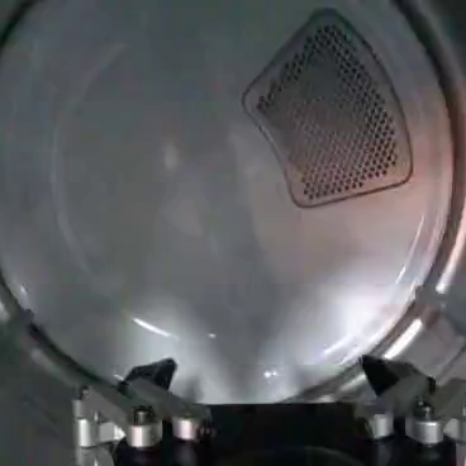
> Is the breadth of the dark perforated vent panel at (329, 110) smaller than 7 centimetres?
[A] Yes [B] No
[B]
